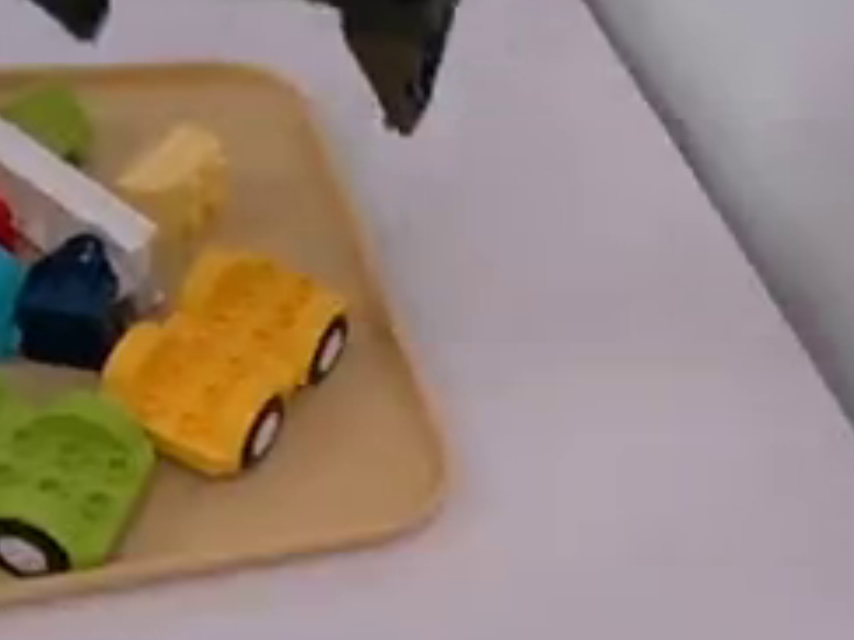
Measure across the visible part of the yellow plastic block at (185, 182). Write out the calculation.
Actual size ≈ 3.5 cm
Endpoints: (150, 146), (214, 211)
Size in pixels = sqrt((214 - 150)^2 + (211 - 146)^2) = 91 px
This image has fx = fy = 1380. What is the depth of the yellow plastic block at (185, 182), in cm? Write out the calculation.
Depth = focal length * actual size / size in pixels = 1380 * 3.5 / 91 = 53.1 cm
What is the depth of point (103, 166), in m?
0.572
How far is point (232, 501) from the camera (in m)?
0.478
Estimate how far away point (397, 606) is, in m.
0.467
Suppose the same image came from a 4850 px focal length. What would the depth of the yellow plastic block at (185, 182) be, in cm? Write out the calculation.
Depth = focal length * actual size / size in pixels = 4850 * 3.5 / 91 = 186.5 cm
